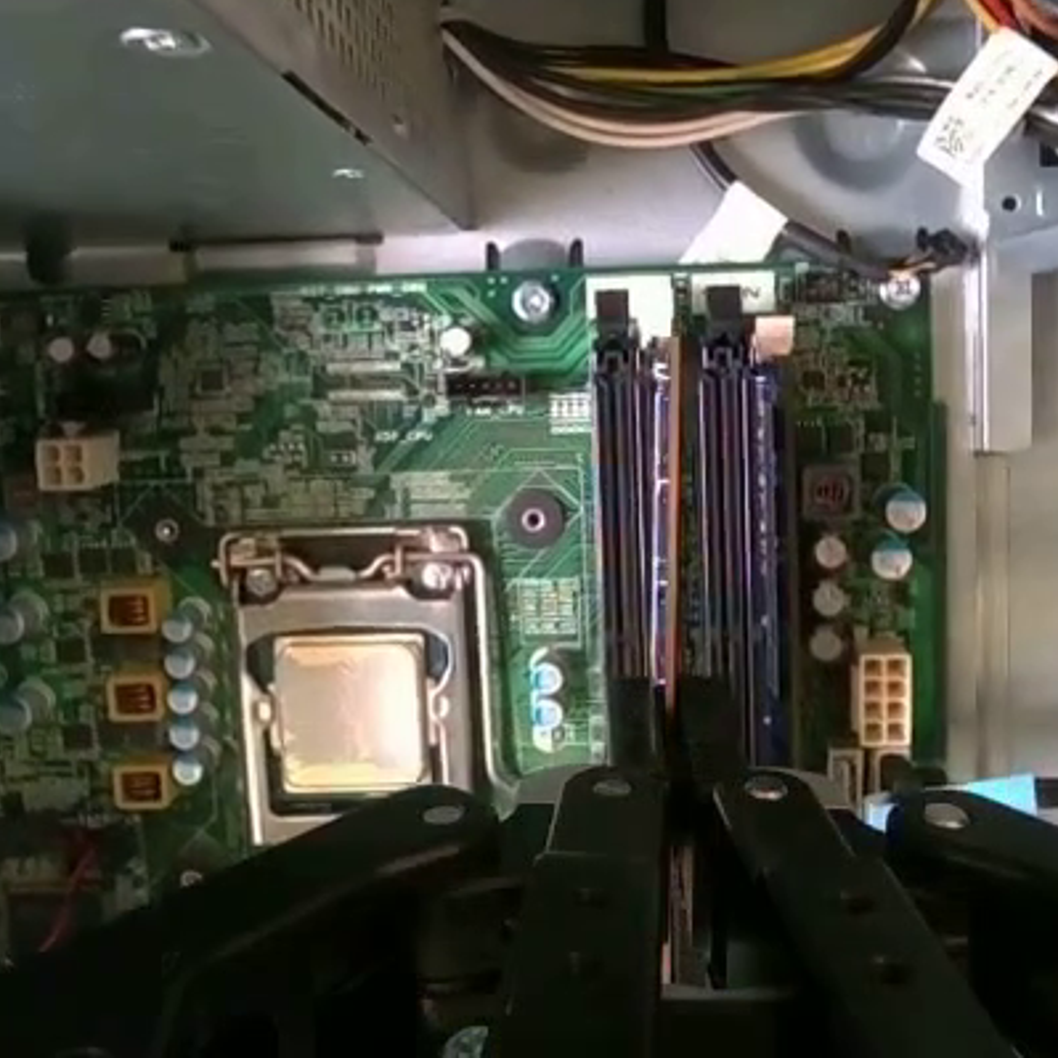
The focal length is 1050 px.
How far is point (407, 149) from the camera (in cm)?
14.9
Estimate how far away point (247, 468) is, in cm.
21.2
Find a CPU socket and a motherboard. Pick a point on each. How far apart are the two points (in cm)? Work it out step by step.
CPU socket: pixel (364, 635), depth ≈ 21.0 cm
Motherboard: pixel (152, 579), depth ≈ 21.0 cm
Offset in the image plane ≈ 4.4 cm
Depth offset = 21.0 - 21.0 = 0.0 cm
Distance = √(offset in the image plane² + depth offset²) = √(4.4² + 0.0²) = 4.4 cm
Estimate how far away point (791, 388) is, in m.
0.209
